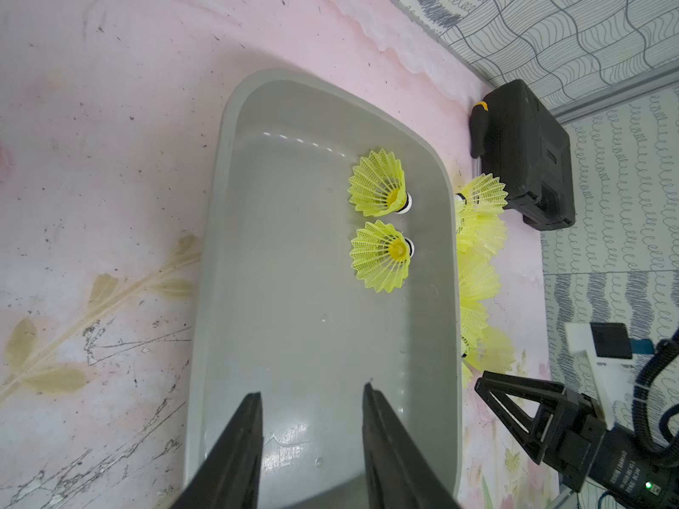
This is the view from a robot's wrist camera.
Prompt: Next, the distance between the spot at 164,208 and the spot at 238,240. Answer in mm. Answer in a sentence.
Response: The distance of the spot at 164,208 from the spot at 238,240 is about 57 mm.

Prompt: Next, the distance between the spot at 554,409 and the spot at 152,454. Answer in mm. Answer in a sentence.
Response: The distance of the spot at 554,409 from the spot at 152,454 is about 350 mm.

Prompt: Next, the distance between the spot at 158,223 and the spot at 98,46. Answer in mm. Answer in a sentence.
Response: The distance of the spot at 158,223 from the spot at 98,46 is about 119 mm.

